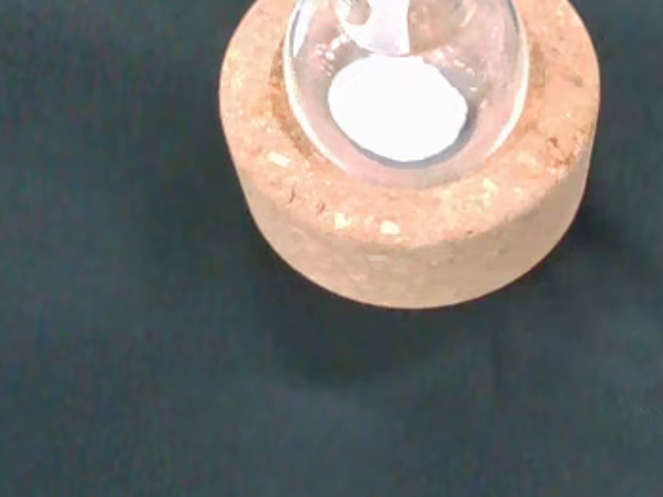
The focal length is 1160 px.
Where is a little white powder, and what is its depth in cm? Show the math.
Location: (399, 107)
Edges: (328, 108), (467, 108)
Span in the image = 467 - 328 = 139 px
True span ≈ 2.8 cm
Depth = focal length × true span / span in the image = 1160 × 2.8 / 139 = 23.4 cm
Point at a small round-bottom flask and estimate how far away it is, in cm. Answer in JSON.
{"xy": [406, 54], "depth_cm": 22.1}
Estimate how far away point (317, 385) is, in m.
0.24
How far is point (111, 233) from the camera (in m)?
0.26
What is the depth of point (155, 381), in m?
0.24
